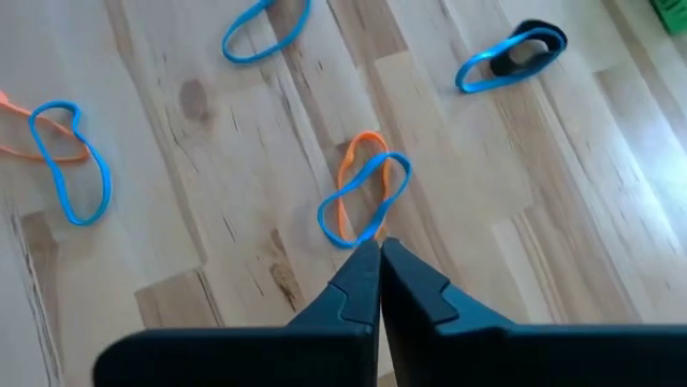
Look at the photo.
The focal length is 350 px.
The camera depth at point (619, 129) is twenty-seven centimetres.
Relative to the camera, point (158, 301) sits at a depth of twenty centimetres.
The photo places point (607, 65) at a depth of twenty-seven centimetres.
distance from point (158, 301) to point (640, 137) is roughly thirty-six centimetres
Point (202, 18) is farther from the camera than point (91, 359) by five centimetres.
The camera sees point (640, 137) at a depth of twenty-seven centimetres.
